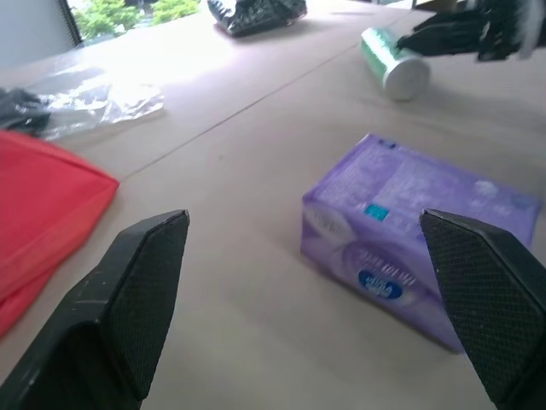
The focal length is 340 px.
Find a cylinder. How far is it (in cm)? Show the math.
Location: (392, 64)
Endpoints: (374, 73), (409, 51)
Size in pixels = √((409 − 374)² + (73 − 51)²) = 41 px
Physical size ≈ 4.9 cm
Distance = focal length × physical size / size in pixels = 340 × 4.9 / 41 = 40.6 cm
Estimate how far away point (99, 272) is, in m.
0.064
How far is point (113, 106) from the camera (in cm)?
41.8
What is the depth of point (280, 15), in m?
0.644
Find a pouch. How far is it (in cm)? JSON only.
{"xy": [43, 212], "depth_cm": 24.4}
